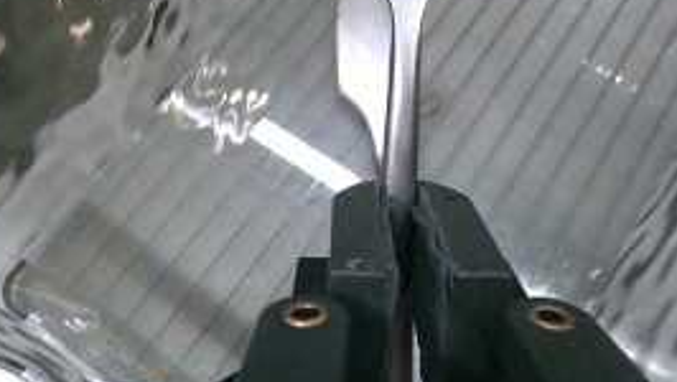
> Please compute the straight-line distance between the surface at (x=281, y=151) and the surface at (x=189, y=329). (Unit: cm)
Approximately 6.2 cm
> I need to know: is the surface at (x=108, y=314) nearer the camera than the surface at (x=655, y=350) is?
No
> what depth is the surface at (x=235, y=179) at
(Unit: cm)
Approximately 17.8 cm
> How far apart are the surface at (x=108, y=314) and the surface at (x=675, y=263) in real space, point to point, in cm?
Approximately 15.5 cm
